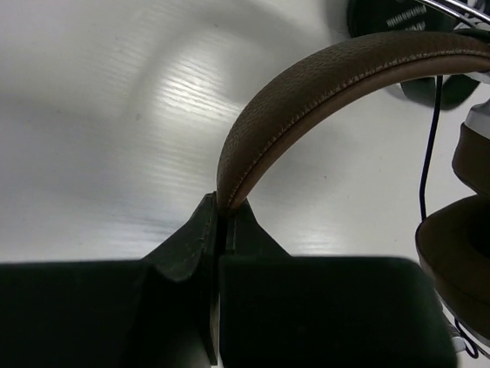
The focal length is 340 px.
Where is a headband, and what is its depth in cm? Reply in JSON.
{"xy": [310, 89], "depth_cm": 10.2}
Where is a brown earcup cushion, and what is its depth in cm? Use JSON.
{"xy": [475, 255], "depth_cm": 14.9}
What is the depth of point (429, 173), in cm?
33.1
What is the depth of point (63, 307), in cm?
3.1
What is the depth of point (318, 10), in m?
0.226
